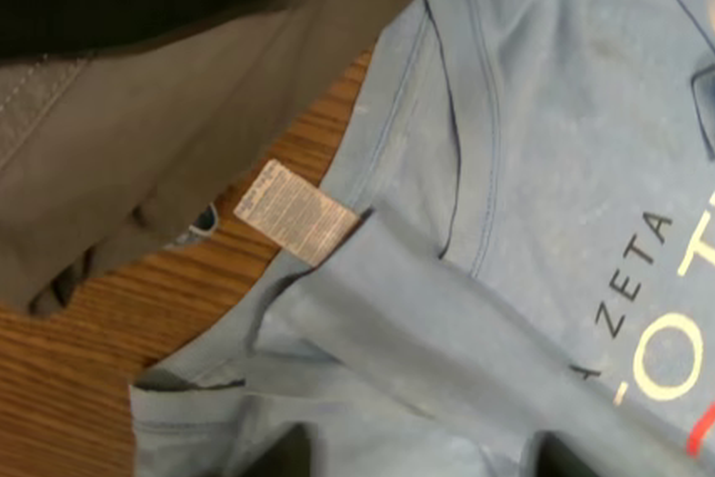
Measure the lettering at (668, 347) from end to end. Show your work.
Physical size ≈ 3.9 cm
Endpoints: (668, 315), (668, 400)
Apparent size = 400 - 315 = 85 px
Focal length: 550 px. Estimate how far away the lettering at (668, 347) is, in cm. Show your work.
Distance from the camera = focal length · physical size / apparent size = 550 · 3.9 / 85 = 25.2 cm
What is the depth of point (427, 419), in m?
0.229
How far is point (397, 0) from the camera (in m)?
0.197
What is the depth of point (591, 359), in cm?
24.0
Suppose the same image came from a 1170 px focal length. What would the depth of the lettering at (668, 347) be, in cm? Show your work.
Distance from the camera = focal length · physical size / apparent size = 1170 · 3.9 / 85 = 53.7 cm
